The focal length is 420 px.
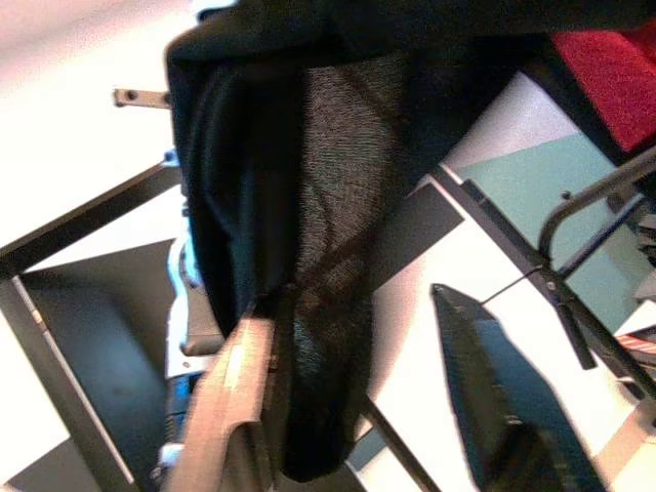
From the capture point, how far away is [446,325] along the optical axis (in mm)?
103

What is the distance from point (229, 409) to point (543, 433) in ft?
0.174

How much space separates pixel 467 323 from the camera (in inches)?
3.65

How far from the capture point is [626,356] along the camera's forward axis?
587mm

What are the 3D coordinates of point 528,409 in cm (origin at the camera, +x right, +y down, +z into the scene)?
(3.5, 2.9, 7.2)

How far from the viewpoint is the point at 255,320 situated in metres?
0.089

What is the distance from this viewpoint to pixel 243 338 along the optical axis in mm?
84

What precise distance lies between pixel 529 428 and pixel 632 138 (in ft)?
1.470

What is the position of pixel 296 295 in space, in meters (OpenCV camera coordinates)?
(-0.008, 0.015, 0.112)

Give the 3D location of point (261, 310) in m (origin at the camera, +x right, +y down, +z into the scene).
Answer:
(-0.015, 0.015, 0.092)

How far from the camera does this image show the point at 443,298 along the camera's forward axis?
103 mm

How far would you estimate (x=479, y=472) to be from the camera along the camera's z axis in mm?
81

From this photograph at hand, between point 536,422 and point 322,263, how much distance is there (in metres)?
0.068

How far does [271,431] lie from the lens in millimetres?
77

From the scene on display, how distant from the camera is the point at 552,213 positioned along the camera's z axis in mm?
485

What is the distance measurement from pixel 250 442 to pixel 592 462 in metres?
0.056
